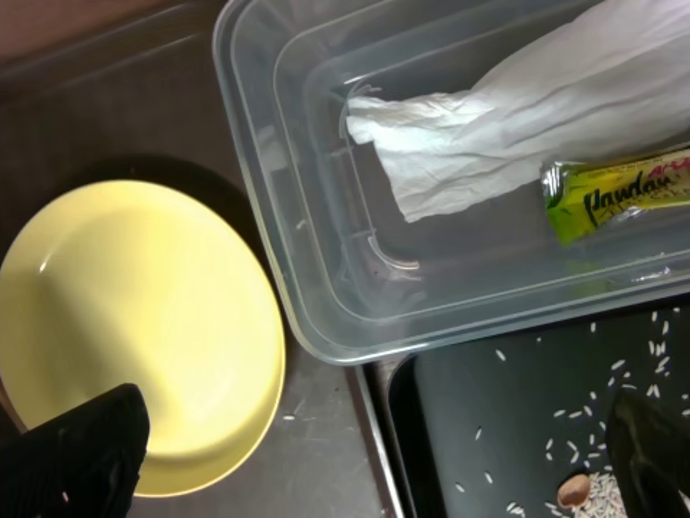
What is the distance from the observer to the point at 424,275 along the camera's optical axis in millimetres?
250

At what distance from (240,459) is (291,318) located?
0.505 ft

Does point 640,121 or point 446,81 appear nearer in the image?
point 640,121

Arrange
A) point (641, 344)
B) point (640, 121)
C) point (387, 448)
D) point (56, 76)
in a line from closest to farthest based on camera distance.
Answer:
1. point (640, 121)
2. point (641, 344)
3. point (387, 448)
4. point (56, 76)

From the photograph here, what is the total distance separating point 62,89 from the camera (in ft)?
0.954

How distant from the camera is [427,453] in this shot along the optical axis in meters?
0.266

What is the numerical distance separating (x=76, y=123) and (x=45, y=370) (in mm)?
161

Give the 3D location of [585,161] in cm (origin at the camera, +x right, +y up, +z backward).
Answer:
(11.6, 4.7, -21.8)

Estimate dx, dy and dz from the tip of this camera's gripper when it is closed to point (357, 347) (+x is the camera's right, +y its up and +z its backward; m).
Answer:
(-0.001, 0.004, -0.065)

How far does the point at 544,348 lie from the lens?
0.245m

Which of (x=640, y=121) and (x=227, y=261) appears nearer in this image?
(x=640, y=121)

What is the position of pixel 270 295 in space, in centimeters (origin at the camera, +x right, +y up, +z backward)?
(-4.2, -2.1, -26.8)

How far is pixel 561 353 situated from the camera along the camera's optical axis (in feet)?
0.799

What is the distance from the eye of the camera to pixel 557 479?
251 millimetres

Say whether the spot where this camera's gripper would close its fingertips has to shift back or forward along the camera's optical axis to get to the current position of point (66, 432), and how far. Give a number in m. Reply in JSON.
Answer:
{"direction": "back", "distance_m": 0.020}

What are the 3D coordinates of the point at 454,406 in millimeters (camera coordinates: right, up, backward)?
(62, -83, -260)

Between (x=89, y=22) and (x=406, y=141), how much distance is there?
0.206 meters

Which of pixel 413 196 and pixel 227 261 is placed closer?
pixel 413 196

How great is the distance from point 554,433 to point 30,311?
329 millimetres

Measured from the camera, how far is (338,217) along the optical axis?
0.837 feet

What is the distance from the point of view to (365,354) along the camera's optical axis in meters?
0.159

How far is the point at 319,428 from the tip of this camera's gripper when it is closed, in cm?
19.5

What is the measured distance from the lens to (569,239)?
0.709ft

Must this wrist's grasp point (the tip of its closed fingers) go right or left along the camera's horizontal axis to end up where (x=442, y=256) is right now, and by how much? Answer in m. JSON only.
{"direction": "right", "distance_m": 0.047}

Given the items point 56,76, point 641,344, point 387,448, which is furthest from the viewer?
point 56,76

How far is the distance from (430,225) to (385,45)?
97 millimetres

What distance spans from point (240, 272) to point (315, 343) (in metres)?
0.125
